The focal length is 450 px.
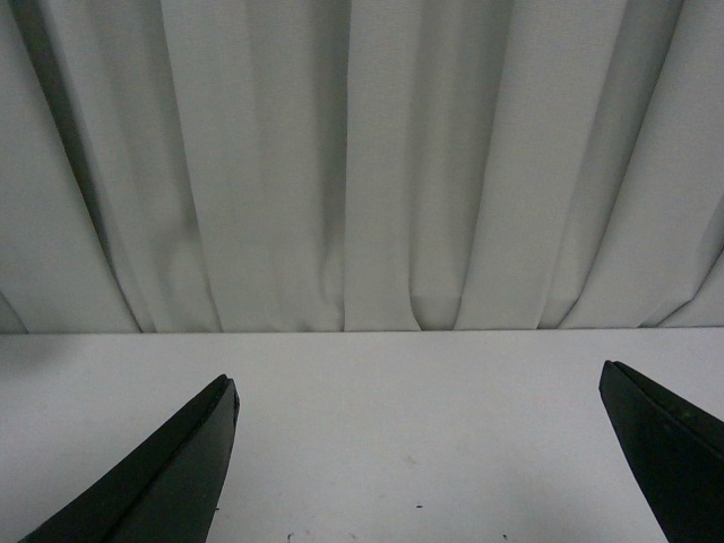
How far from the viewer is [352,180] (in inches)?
15.58

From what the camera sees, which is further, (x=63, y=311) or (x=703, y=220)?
(x=63, y=311)

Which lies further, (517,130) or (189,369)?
(189,369)

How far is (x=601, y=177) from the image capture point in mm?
414

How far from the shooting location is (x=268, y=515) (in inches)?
13.63

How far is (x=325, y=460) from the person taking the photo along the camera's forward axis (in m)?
0.388

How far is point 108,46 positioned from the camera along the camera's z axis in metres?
0.355

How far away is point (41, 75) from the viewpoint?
1.294ft

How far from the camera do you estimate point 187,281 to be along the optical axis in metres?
0.498

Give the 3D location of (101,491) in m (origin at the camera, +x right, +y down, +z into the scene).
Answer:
(-0.040, 0.033, 0.068)

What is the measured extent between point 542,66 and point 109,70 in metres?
0.344

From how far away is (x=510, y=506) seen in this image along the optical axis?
13.77 inches

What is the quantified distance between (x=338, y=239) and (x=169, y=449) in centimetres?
39.0

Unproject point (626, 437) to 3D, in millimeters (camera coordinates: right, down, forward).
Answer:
(53, 32, 90)

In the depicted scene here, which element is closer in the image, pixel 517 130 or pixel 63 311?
pixel 517 130

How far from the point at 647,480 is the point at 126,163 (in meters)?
0.440

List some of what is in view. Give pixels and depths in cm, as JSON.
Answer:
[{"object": "curtain", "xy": [373, 170], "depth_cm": 38.9}]

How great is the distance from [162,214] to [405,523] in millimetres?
356
